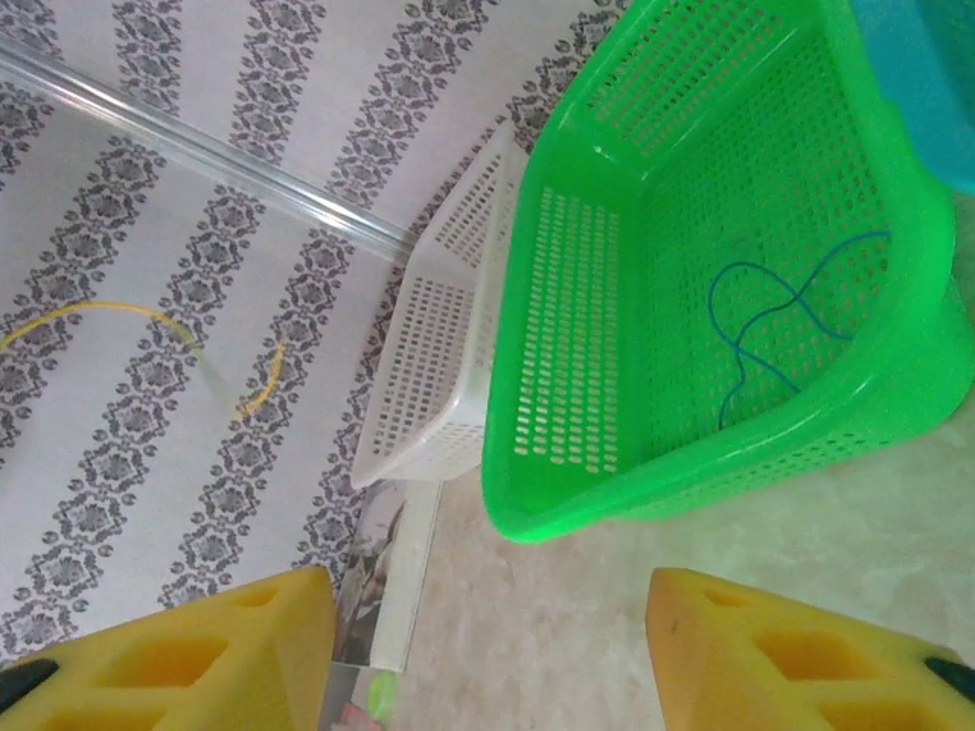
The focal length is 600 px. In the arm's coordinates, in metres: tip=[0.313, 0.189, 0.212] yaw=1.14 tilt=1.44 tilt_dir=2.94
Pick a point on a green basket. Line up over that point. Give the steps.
Green basket: pixel (725, 153)
Where the gripper would land: right of the image
Gap right in the image ~ 0.024 m, ignoring height (the point only appears left of the landing spot because of the viewpoint)
Gap up in the image ~ 0.374 m
Image right, in the arm's axes = (cos(yaw), sin(yaw)) = (cos(1.14), sin(1.14)) = (0.418, 0.909)
Image up, in the arm's axes = (-sin(yaw), cos(yaw)) = (-0.909, 0.418)
Move = gap right * image right + gap up * image up = 0.024 * (0.418, 0.909) + 0.374 * (-0.909, 0.418) = (-0.330, 0.178) m
New position = tip + move = (0.313, 0.189) + (-0.330, 0.178) = (-0.017, 0.367) m
Distance to move = sqrt((-0.330)**2 + 0.178**2) = 0.375 m
Lined up before the move (within 0.02 m)? 0.375 >= 0.02, so no
